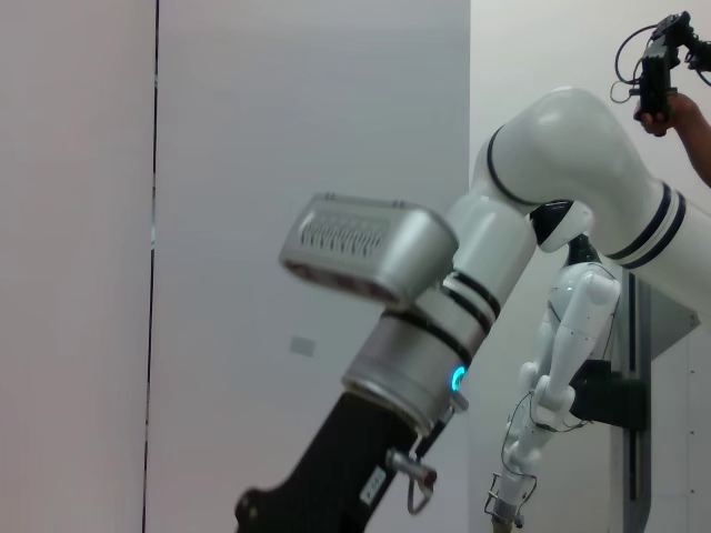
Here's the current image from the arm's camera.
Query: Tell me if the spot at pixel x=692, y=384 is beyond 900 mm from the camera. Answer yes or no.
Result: yes
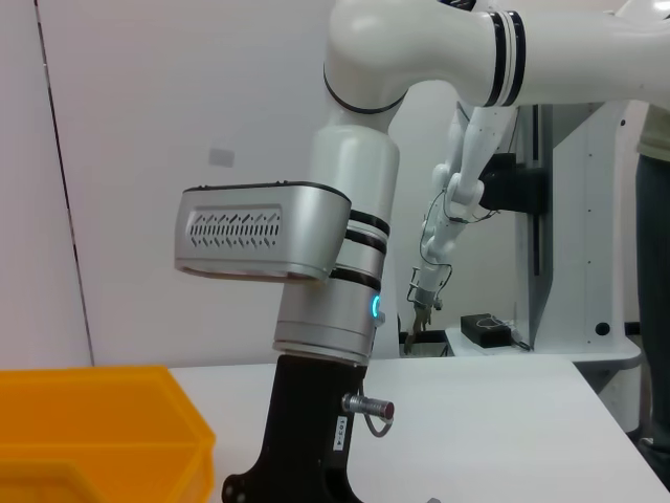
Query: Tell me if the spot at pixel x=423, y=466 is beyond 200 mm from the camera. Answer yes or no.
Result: yes
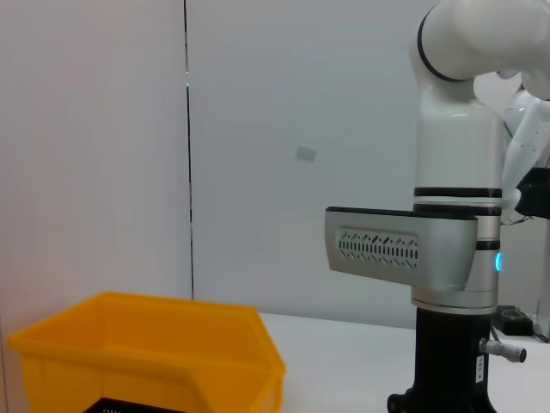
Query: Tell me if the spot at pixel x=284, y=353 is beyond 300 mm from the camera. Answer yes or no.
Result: yes
